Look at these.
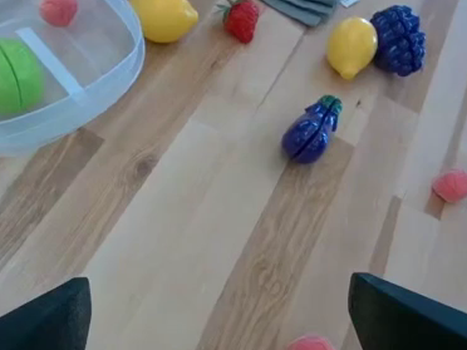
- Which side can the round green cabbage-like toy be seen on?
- Left
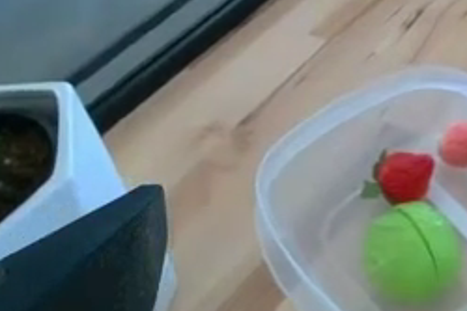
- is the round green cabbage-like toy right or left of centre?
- Right
